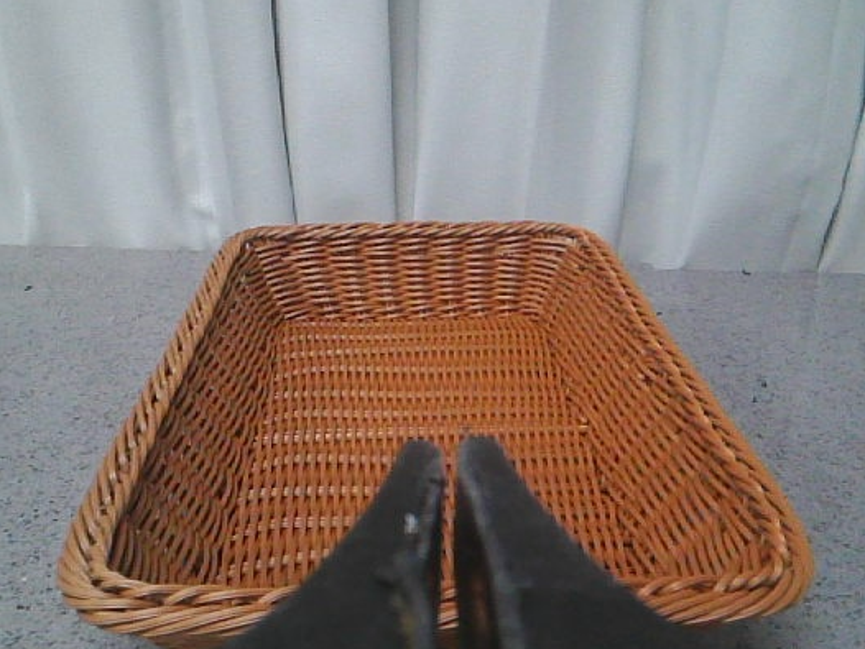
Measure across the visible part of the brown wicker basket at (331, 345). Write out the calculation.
True span ≈ 24.1 cm
Edges: (110, 451), (720, 408)
Apparent span = √((720 − 110)² + (451 − 408)²) = 612 px
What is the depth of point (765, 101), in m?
0.589
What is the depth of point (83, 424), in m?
0.431
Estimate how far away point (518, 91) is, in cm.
60.5
